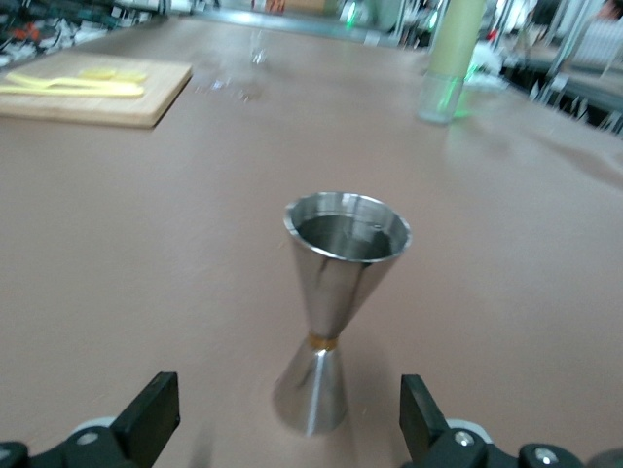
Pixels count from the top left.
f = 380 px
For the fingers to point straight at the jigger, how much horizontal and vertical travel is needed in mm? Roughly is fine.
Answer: 19 mm to the right, then 39 mm up
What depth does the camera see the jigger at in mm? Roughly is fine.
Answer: 144 mm
